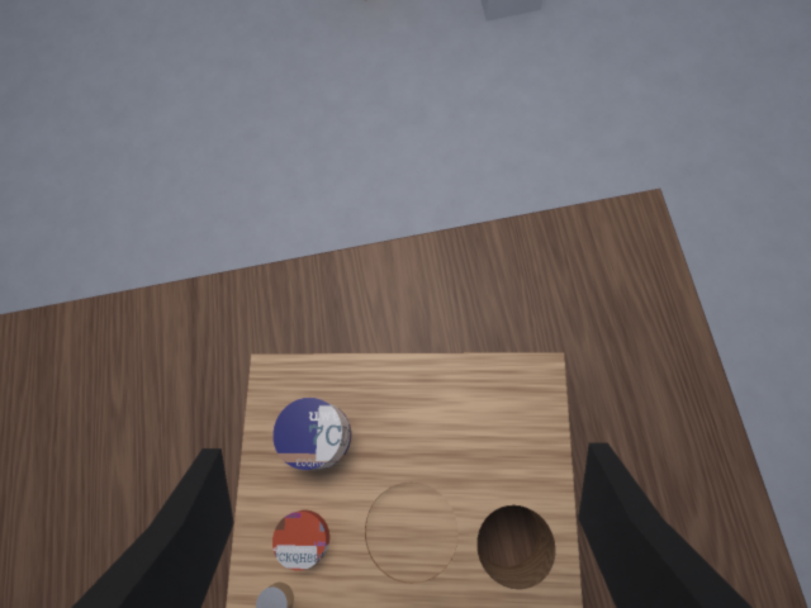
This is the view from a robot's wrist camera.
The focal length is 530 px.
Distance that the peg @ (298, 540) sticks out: 1.0cm
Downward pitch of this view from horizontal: 72 degrees
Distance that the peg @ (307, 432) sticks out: 2.7cm
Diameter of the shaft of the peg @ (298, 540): 3.0cm
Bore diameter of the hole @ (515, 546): 4.2cm
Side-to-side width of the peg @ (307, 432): 3.8cm
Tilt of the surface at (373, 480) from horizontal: 0 degrees
